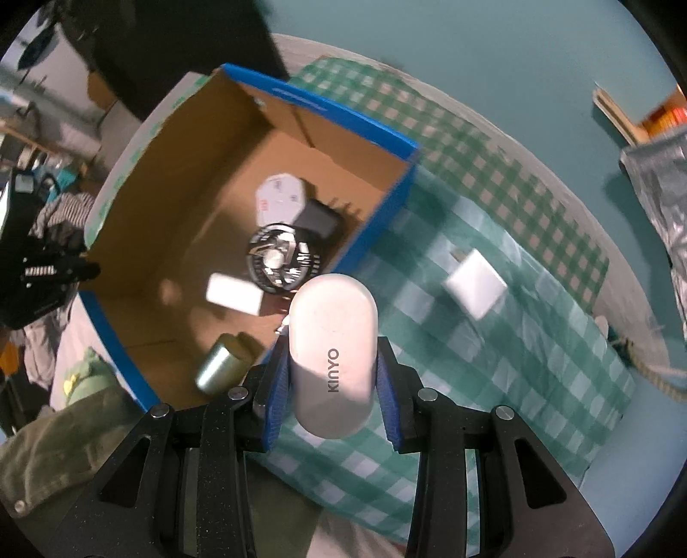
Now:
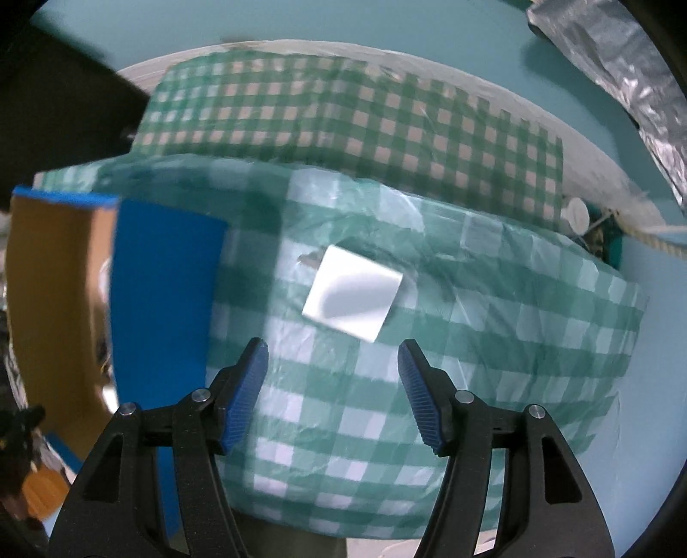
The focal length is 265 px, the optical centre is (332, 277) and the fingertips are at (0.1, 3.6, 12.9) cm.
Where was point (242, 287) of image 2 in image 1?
[397, 252]
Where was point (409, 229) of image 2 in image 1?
[513, 263]
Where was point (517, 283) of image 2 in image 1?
[557, 328]
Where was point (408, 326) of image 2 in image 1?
[492, 325]
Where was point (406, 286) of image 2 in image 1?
[500, 298]
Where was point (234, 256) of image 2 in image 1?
[401, 228]
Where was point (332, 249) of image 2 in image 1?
[476, 252]
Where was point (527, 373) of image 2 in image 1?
[544, 398]
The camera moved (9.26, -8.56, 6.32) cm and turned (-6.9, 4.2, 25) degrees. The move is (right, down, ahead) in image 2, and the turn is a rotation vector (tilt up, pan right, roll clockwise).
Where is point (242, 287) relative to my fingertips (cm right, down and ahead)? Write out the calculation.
In image 1: (397, 252)
Lens distortion: small
With the camera's turn undone = (397, 252) rotated by (6.9, -4.2, -25) degrees = (355, 199)
Shift in x = 355 − 242 = 113 px
Pixels from centre = 355 − 332 = 23 px
Depth = (focal length × move right − pixels from centre × move ahead) ÷ shift = (265 × 9.26 − 23 × 6.32) ÷ 113 = (2453.9 − 145.36) ÷ 113 = 2308.54 ÷ 113 = 20.4 cm
Right of the camera ≈ -7.2 cm
Down from the camera ≈ 0.8 cm
Offset = (right, down, depth) − fingertips = (-7.2, 0.8, 20.4) − (0.1, 3.6, 12.9) = (-7.3, -2.8, 7.5) cm
Between the fingers? no
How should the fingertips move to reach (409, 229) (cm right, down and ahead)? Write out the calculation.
In image 1: (513, 263)
Lens distortion: too large to triangulate
Depth by eye ≈ 17.9 cm
Right of the camera ≈ 5.4 cm
Down from the camera ≈ -3.4 cm
Offset = (right, down, depth) − fingertips = (5.4, -3.4, 17.9) − (0.1, 3.6, 12.9) = (5.3, -7.0, 5.0) cm
Between the fingers? no
